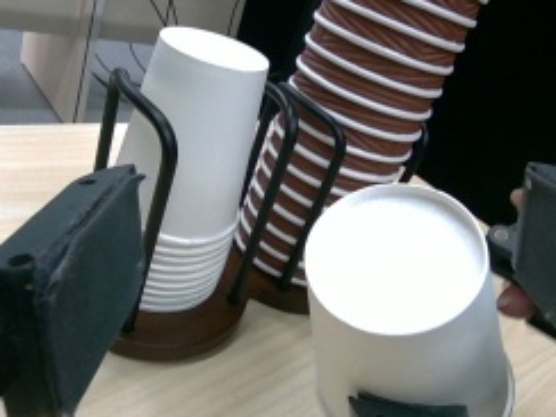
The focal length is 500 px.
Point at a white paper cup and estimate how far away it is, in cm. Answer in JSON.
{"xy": [406, 342], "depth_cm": 13.3}
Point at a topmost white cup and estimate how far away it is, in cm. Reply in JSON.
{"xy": [206, 76], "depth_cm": 21.6}
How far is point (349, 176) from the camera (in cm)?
28.4
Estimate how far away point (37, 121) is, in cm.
166.5
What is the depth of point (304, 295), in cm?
31.4
